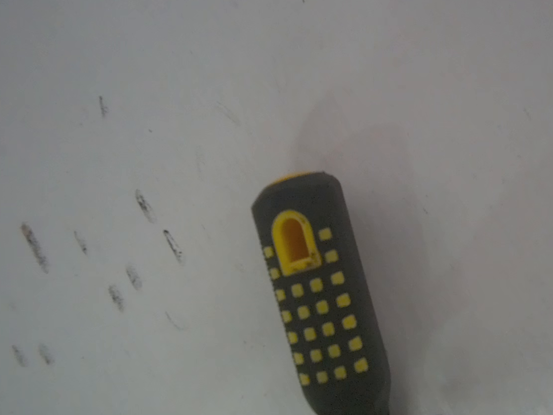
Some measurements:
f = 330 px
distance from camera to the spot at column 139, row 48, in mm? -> 151 mm
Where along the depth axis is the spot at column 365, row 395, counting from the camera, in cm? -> 8.0 cm
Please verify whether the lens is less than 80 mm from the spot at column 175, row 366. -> no
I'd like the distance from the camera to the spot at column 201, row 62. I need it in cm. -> 14.0 cm
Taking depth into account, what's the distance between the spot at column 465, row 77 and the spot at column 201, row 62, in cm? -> 9.6 cm
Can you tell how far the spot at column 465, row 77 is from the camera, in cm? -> 10.0 cm
